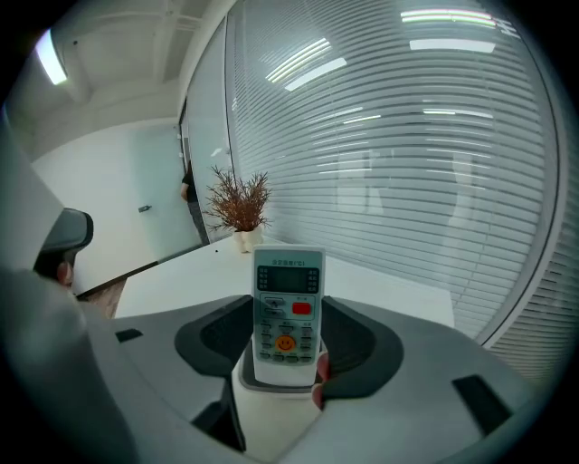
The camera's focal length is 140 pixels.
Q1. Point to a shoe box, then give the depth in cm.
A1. No shoe box in this image.

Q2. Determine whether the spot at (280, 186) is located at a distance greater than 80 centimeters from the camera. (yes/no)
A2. No.

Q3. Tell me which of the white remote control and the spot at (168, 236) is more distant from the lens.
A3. spot at (168, 236)

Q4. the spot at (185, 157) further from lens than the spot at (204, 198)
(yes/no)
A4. Yes.

